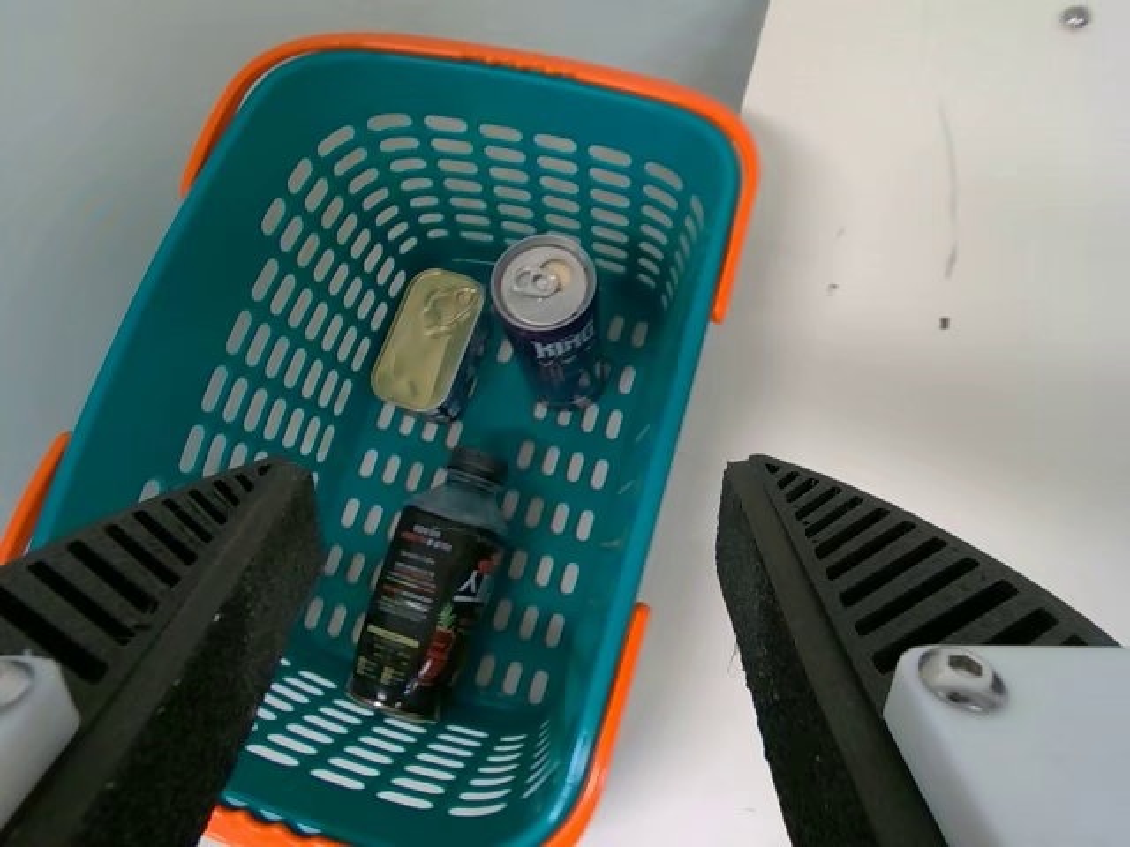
Q1. To pick up the gold-topped rectangular tin at <428, 344>, how wide is it across (mm)? Digits only.
A1. 65

Q2. In the real world, how long is the gold-topped rectangular tin at <428, 344> (mm)? Digits only.
A2. 102

Q3. I need to know which is nearer the camera, the gold-topped rectangular tin at <428, 344> or the coffee bottle at <426, 609>.
A3. coffee bottle

Q4. What distance separates the blue cylindrical can at <549, 325> from the camera (mm)? Digits only.
A4. 353

